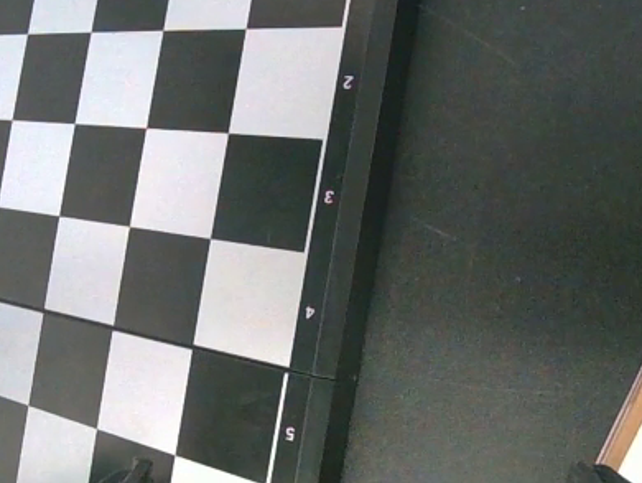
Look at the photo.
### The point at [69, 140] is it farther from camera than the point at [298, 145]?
Yes

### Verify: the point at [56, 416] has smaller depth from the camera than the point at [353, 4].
No

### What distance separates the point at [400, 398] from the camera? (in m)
0.175

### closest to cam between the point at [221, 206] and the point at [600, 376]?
point at [600, 376]

